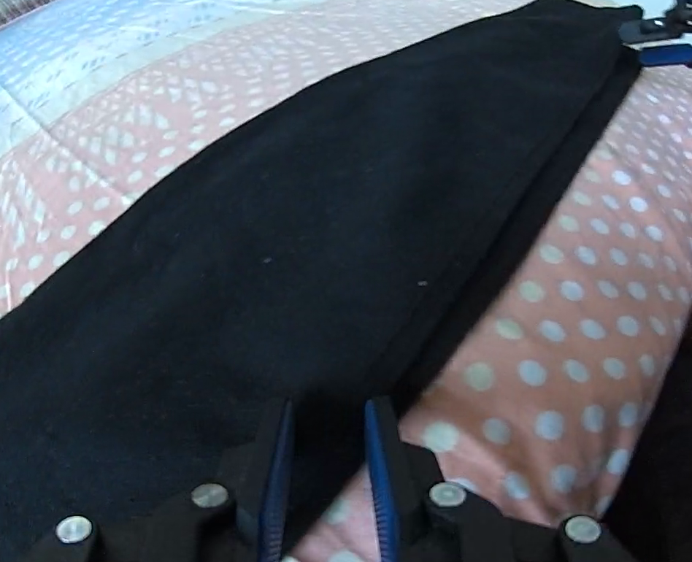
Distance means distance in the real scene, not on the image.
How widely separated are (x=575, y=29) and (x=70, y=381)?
1.410 ft

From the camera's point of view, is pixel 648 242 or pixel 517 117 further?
pixel 517 117

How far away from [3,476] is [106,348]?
0.213 feet

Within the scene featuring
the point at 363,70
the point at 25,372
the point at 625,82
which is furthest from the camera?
the point at 625,82

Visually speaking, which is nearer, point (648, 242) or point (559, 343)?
point (559, 343)

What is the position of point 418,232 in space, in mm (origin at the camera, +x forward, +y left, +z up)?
(175, -29, 19)

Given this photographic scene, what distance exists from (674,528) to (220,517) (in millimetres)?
221

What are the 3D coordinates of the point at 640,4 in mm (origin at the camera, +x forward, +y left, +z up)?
(945, -909, 853)

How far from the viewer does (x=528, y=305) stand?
0.545 ft

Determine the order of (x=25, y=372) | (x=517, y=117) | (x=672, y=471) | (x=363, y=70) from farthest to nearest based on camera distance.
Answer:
(x=363, y=70) → (x=517, y=117) → (x=672, y=471) → (x=25, y=372)

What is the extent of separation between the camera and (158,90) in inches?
12.50

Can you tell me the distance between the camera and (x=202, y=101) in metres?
0.286

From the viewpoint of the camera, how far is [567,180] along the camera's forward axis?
21.3 cm

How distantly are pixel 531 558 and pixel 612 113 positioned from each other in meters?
0.310

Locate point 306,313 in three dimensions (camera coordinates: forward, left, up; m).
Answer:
(0.156, 0.014, -0.011)

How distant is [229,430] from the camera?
131 millimetres

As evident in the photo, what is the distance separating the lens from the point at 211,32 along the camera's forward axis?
416mm

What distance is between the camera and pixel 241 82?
0.979ft

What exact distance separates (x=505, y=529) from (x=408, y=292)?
10.2 centimetres

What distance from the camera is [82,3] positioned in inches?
30.38

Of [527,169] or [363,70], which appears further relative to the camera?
[363,70]

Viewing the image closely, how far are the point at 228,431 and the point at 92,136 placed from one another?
0.858ft

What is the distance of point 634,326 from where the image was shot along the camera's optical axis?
0.163 m
